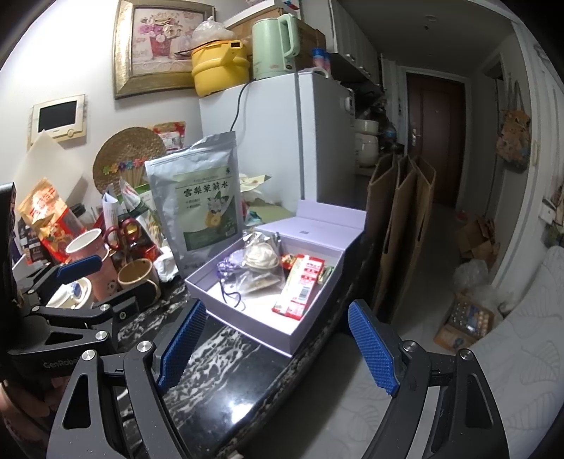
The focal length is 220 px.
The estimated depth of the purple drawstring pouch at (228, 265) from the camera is 41.6 cm.
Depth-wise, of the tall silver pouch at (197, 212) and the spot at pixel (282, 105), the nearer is the tall silver pouch at (197, 212).
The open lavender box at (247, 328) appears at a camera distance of 31.4 cm.
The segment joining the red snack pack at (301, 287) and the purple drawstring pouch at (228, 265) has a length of 14.6 cm.
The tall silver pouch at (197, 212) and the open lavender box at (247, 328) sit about 24.4 cm from each other.
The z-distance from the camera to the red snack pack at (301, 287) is 38.1 cm.
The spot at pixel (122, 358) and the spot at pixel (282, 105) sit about 67.2 cm from each other.
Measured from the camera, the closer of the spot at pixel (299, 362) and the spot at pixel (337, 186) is the spot at pixel (299, 362).
